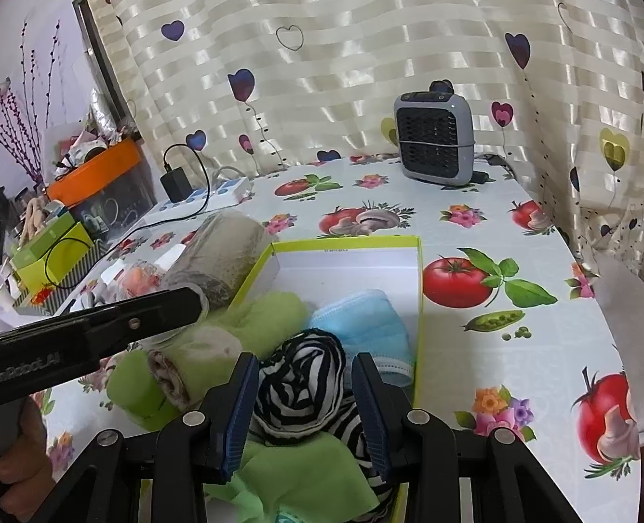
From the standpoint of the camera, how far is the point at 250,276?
26.7 centimetres

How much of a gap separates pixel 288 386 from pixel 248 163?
1.850 ft

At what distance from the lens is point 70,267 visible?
0.490 meters

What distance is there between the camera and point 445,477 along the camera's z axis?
51mm

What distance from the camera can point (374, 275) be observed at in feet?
0.897

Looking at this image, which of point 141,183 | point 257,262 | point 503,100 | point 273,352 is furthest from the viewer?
point 141,183

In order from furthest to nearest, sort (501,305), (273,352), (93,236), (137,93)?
(93,236) → (137,93) → (501,305) → (273,352)

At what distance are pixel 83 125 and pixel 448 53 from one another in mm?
831

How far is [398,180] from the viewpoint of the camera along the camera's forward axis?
1.463 feet

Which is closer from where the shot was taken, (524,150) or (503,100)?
(503,100)

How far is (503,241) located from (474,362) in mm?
156

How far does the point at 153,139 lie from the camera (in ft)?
1.977

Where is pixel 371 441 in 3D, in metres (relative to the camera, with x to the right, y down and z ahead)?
(0.016, 0.055, 0.079)

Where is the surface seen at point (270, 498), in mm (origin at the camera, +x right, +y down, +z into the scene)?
(-21, 104, 99)

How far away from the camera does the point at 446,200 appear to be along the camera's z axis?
1.194 feet

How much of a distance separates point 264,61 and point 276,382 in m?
0.512

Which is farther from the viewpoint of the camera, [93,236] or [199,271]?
[93,236]

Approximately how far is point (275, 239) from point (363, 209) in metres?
0.122

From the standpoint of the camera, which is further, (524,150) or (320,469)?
(524,150)

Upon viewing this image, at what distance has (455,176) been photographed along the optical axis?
0.366 metres

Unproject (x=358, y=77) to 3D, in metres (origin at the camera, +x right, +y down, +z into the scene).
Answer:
(0.069, -0.325, 0.448)

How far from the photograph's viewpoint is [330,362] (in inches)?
6.20

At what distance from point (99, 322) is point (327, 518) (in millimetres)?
134
